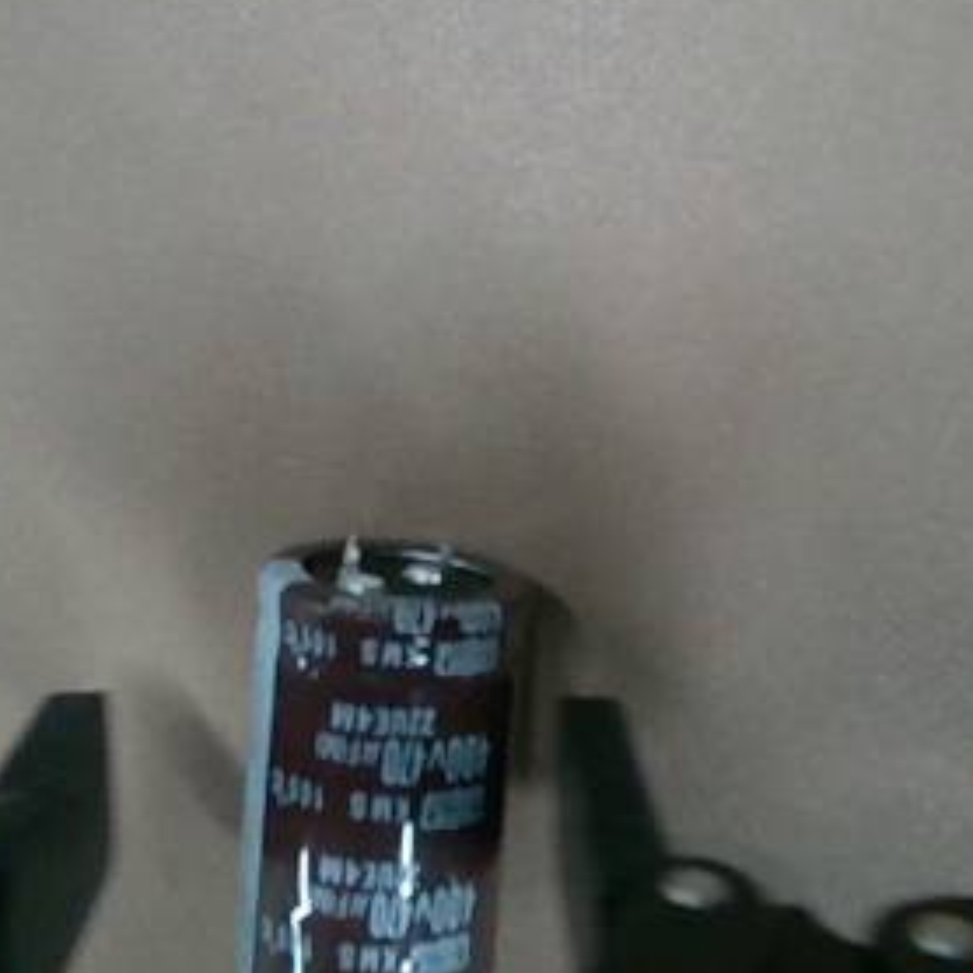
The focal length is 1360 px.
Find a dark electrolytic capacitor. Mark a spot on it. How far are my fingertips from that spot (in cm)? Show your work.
Where the fingertips would meet: pixel (328, 811), depth ~ 16.4 cm
Dark electrolytic capacitor: pixel (390, 642), depth ~ 13.9 cm
Ahead = object depth - fingertip depth = 13.9 - 16.4 = -2.5 cm
Right of the fingertips ~ 0.8 cm
Down from the fingertips ~ -2.7 cm
Distance = sqrt(ahead**2 + right**2 + down**2) = sqrt((-2.5)**2 + 0.8**2 + (-2.7)**2) = 3.8 cm
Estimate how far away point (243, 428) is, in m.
0.167
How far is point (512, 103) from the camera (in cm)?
16.0
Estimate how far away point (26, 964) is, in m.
0.128
